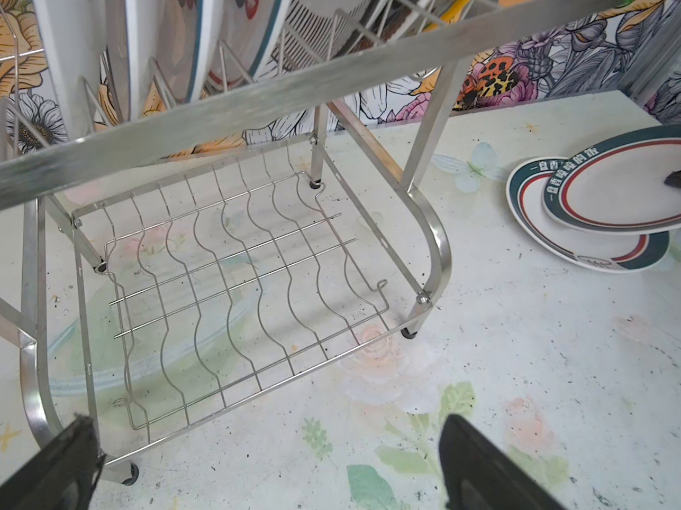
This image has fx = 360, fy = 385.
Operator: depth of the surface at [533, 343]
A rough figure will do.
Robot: Around 44 cm.
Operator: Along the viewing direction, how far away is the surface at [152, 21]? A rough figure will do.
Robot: Around 9 cm.
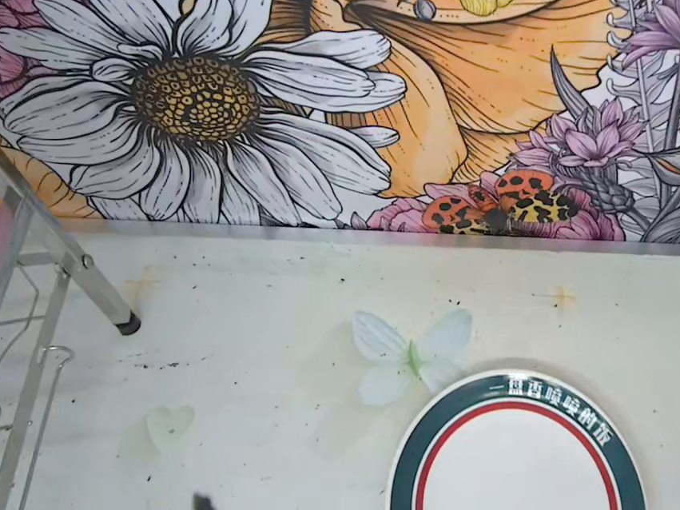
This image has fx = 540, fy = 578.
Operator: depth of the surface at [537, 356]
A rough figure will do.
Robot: Around 43 cm.
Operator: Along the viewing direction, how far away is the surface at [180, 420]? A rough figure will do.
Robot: Around 46 cm.
